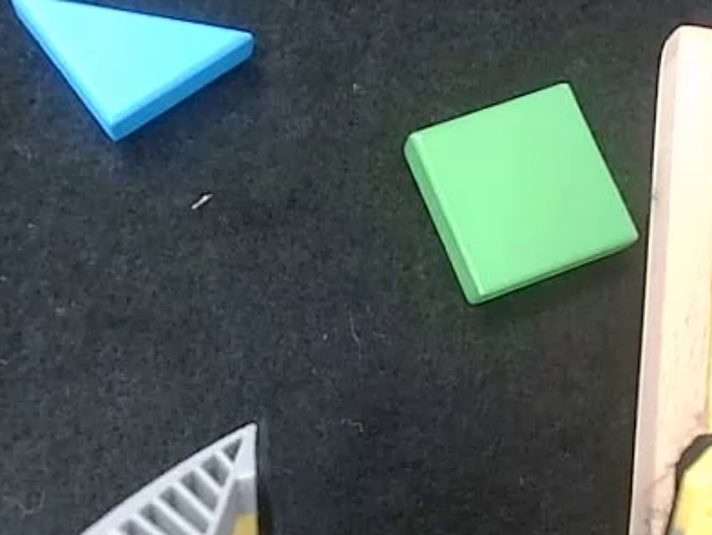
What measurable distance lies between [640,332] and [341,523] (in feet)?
0.23

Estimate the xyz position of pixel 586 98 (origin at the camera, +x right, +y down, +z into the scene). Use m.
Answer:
(0.048, -0.035, 0.180)

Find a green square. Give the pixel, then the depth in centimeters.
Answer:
(522, 187), 16.4 centimeters

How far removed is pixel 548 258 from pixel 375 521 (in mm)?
60

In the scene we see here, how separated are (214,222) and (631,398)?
88mm

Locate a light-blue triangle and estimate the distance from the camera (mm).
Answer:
[133,57], 162 mm

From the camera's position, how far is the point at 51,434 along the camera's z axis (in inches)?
5.77

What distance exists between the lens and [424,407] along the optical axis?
157 mm

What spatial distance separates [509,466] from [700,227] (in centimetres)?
6.2

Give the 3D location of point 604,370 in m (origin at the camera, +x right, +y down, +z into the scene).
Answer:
(0.048, 0.020, 0.164)

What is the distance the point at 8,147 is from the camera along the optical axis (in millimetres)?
160

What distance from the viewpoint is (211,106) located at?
16.8cm

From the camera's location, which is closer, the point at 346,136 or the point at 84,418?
the point at 84,418

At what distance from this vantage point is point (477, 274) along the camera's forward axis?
0.521ft

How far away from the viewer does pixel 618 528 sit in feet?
0.51

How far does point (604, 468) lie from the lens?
15.8cm

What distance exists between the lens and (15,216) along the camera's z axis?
0.515ft
